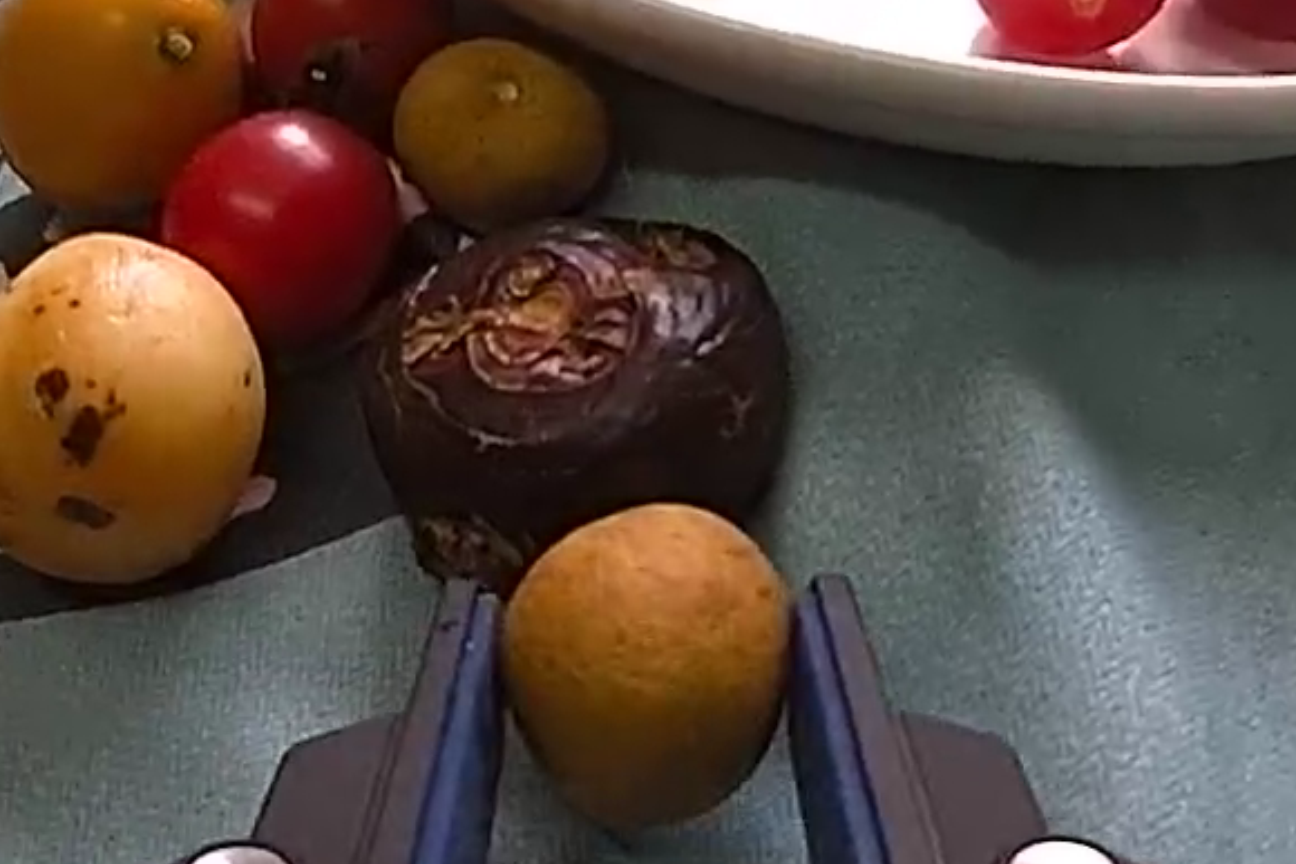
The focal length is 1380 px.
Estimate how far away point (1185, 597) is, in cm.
13.5
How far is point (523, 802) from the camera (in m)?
0.130
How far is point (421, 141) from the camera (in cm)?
17.1
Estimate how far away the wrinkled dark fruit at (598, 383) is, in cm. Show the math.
Actual size ≈ 4.5 cm
Opposite edges: (373, 452), (783, 327)
Apparent size = √((783 − 373)² + (452 − 327)²) = 429 px
Distance from the camera = focal length × actual size ÷ apparent size = 1380 × 4.5 ÷ 429 = 14.5 cm
